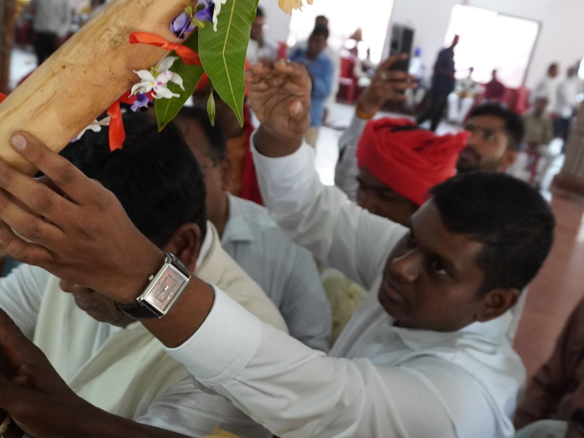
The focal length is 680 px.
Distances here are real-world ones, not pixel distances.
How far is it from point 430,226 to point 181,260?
2.23 ft

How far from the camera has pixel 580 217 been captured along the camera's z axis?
9.31m

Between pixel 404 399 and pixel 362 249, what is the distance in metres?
1.01

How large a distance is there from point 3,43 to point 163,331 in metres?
8.46

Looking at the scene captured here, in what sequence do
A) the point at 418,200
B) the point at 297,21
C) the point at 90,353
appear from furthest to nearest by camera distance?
the point at 297,21 → the point at 418,200 → the point at 90,353

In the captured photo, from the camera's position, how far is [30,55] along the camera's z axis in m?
15.2

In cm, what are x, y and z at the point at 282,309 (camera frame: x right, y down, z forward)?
(-3, 31, 229)

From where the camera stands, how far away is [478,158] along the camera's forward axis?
3.67 meters

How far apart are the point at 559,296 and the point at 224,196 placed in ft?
14.6

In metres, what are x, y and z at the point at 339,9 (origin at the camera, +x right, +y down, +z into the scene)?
(1.16, -5.21, 17.15)

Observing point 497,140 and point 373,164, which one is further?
point 497,140

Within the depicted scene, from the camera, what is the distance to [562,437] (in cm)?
168

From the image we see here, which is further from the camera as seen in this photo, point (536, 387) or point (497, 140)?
point (497, 140)

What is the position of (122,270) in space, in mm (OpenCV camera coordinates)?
(-226, 69, 892)

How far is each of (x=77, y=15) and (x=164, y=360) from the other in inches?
567

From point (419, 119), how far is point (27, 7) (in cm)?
678

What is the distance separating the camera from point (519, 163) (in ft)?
29.0

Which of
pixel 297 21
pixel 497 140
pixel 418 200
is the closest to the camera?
pixel 418 200

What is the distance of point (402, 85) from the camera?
2.74 metres

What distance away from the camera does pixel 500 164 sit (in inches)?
148

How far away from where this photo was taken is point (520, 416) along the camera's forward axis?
236 cm

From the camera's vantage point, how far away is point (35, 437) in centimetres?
98

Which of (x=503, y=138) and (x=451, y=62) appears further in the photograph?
(x=451, y=62)
